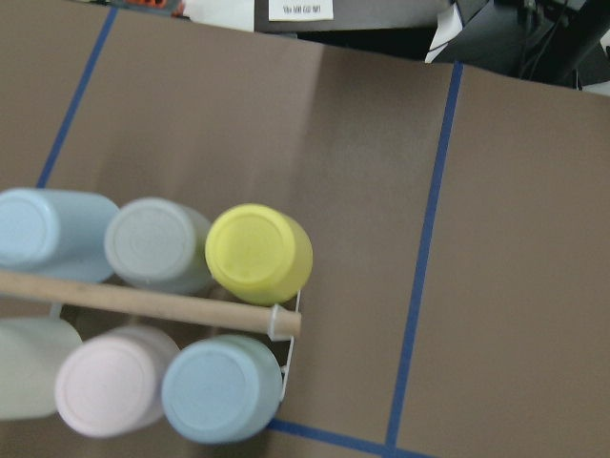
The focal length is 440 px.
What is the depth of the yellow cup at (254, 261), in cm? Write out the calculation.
Physical span ≈ 6.1 cm
Opposite edges: (237, 296), (279, 212)
Span in pixels = √((279 - 237)² + (296 - 212)²) = 94 px
Depth = focal length × physical span / span in pixels = 440 × 6.1 / 94 = 28.6 cm
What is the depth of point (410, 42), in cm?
55.7
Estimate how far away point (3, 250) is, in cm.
28.5
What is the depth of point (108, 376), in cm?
25.4
